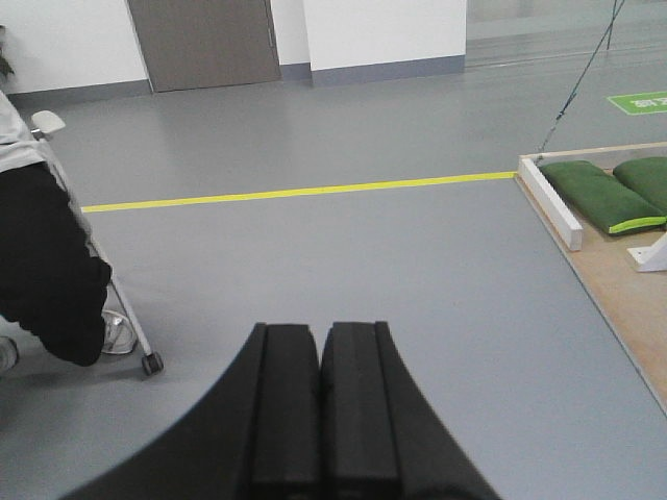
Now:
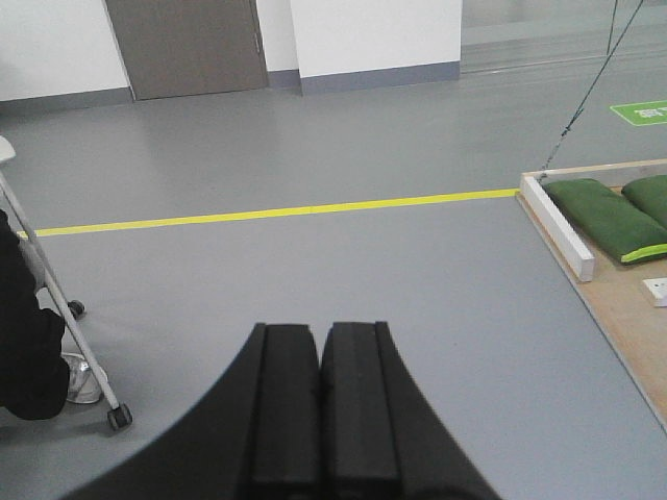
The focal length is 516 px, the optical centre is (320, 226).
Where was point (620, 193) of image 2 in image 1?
[611, 173]
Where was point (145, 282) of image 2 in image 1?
[170, 253]
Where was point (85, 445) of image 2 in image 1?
[123, 386]
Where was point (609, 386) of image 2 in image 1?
[592, 338]
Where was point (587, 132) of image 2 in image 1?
[584, 121]
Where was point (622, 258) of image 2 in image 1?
[610, 230]
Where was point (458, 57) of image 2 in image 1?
[463, 51]
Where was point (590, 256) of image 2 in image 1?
[579, 228]
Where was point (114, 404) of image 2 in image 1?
[148, 351]
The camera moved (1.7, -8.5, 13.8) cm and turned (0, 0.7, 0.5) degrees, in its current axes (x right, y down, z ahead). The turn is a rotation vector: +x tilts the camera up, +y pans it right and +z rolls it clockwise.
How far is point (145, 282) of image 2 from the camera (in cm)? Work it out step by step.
Match in image 1: (170, 253)
Lens distortion: small
With the camera's turn undone = (170, 253) rotated by (0, -0.7, -0.5) degrees = (163, 254)
Disparity in y = 254 - 282 = -28 px
Pixels from centre = 254 - 226 = 28 px
Depth = (focal length * move down - pixels from centre * move ahead) / disparity = (516 * (-8.5) - 28 * 13.8) / (-28) = (-4386 - 386.4) / (-28) = -4772.4 / (-28) = 170.4 cm
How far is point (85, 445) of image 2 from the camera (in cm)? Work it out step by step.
Match in image 1: (123, 386)
Lens distortion: small
With the camera's turn undone = (123, 386) rotated by (0, -0.7, -0.5) degrees = (117, 389)
Disparity in y = 389 - 445 = -56 px
Pixels from centre = 389 - 226 = 163 px
Depth = (focal length * move down - pixels from centre * move ahead) / disparity = (516 * (-8.5) - 163 * 13.8) / (-56) = (-4386 - 2249.4) / (-56) = -6635.4 / (-56) = 118.5 cm
